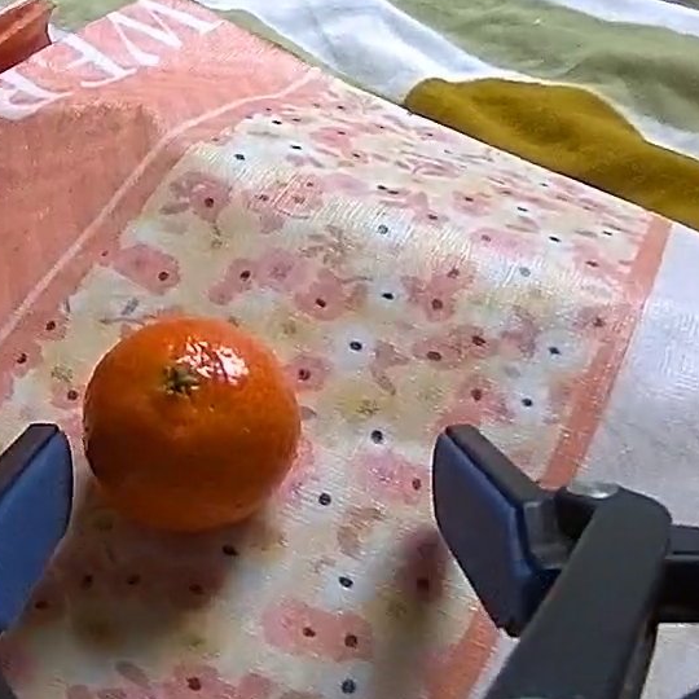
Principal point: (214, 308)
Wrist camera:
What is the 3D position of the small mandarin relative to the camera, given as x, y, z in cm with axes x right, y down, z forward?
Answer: (-0.8, 3.3, 15.1)
